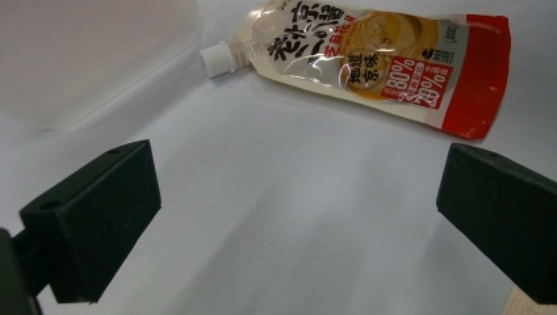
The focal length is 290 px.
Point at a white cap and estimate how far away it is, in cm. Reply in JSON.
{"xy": [217, 55], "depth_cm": 17.3}
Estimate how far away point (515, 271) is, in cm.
6.4
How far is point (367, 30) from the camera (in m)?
0.166
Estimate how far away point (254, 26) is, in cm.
19.9
